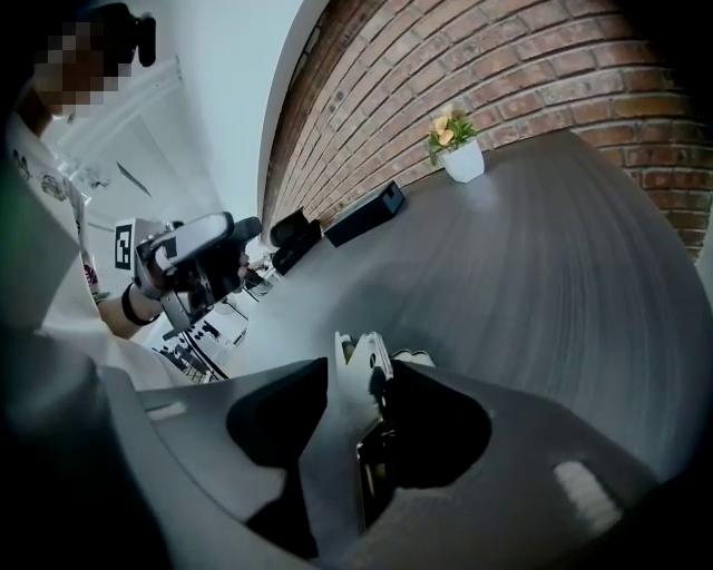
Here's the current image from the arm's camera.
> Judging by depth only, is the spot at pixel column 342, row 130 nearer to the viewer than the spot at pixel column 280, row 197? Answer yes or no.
yes
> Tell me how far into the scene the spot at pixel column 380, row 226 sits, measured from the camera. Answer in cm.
approx. 42.2 cm
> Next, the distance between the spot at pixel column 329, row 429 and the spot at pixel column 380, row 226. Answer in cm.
approx. 41.6 cm
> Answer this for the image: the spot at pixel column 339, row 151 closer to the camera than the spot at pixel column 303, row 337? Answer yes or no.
no
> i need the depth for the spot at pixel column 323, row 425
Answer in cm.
approx. 11.2 cm
